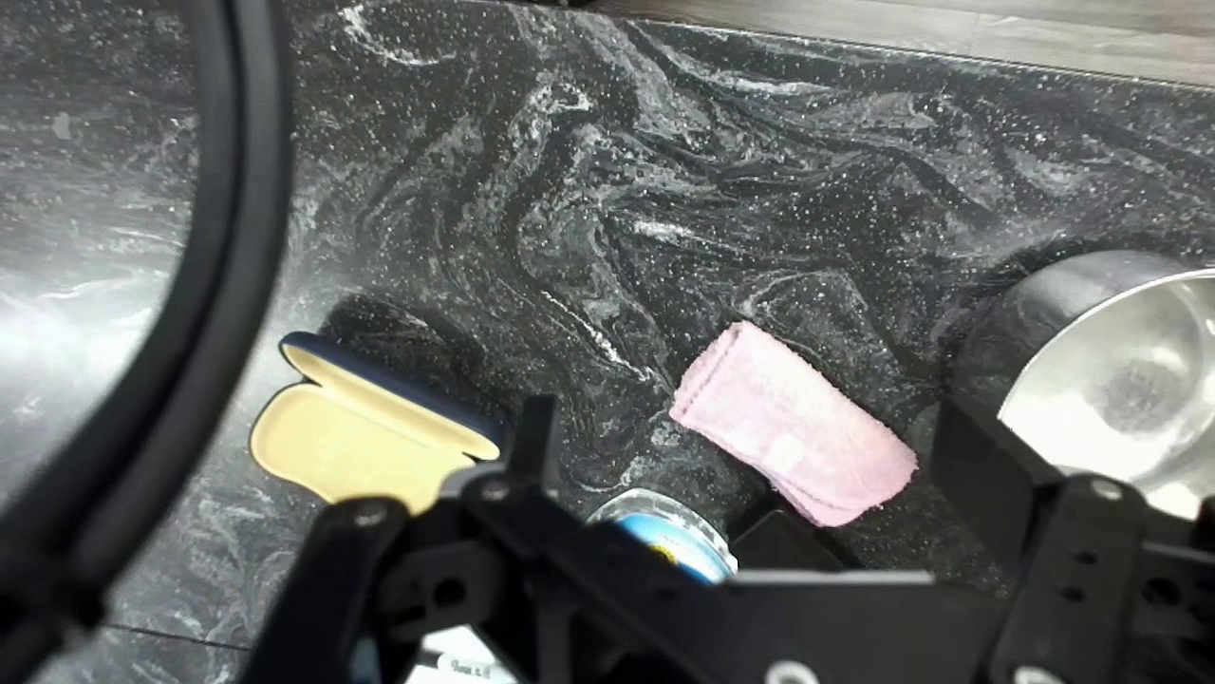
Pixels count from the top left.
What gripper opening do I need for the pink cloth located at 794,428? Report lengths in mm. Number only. 74
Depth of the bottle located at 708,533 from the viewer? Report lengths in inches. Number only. 18.7
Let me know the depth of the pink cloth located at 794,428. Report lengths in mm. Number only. 437
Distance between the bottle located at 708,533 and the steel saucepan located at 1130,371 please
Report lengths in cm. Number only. 27.8
